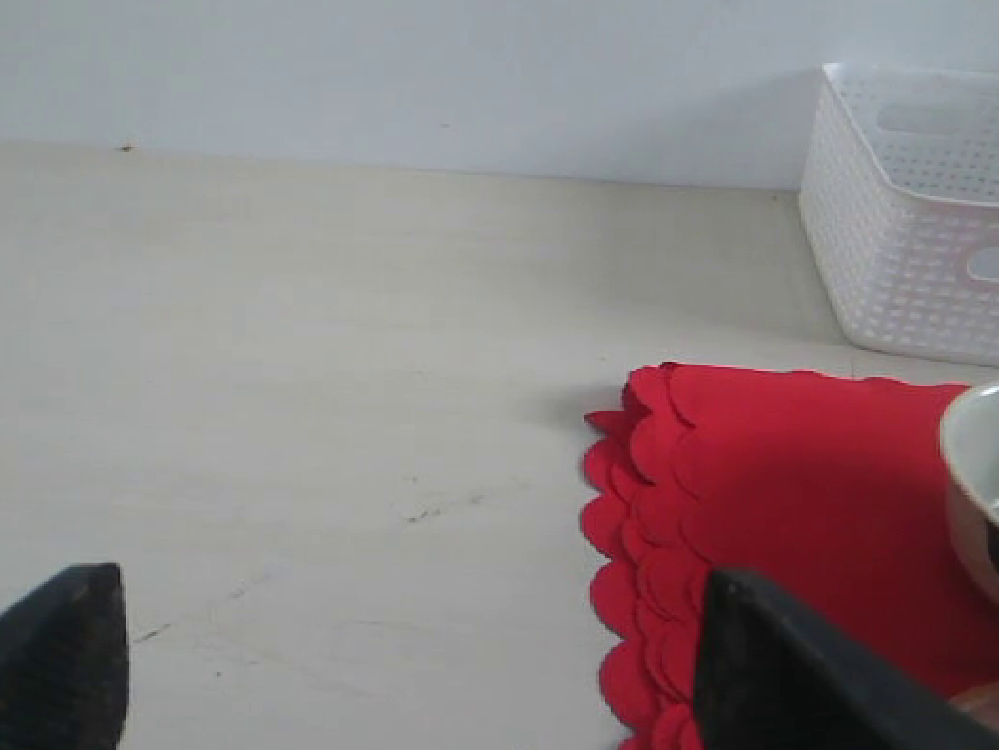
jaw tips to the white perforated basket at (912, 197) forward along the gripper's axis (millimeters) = 302
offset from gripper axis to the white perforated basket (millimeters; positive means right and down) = [+210, -6]
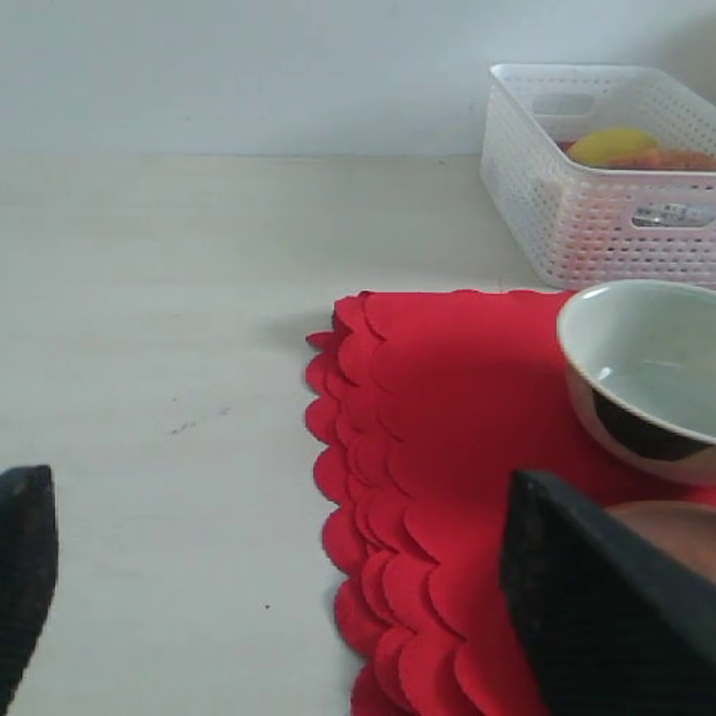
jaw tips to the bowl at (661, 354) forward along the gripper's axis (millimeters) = 241
